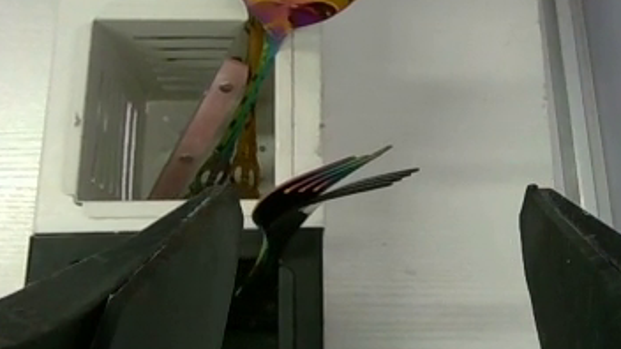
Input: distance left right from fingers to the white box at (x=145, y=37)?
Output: That's 10.0 cm to the left.
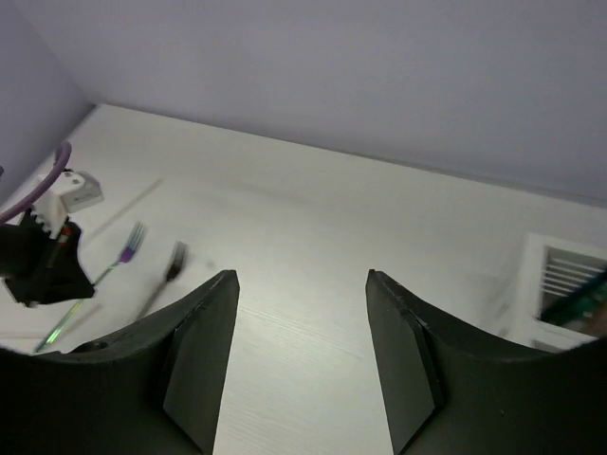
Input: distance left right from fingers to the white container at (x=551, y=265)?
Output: That's 23.9 cm to the right.
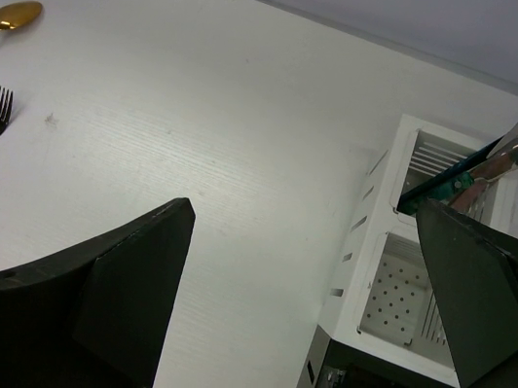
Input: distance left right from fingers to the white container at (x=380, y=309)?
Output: That's 7.6 cm to the right.
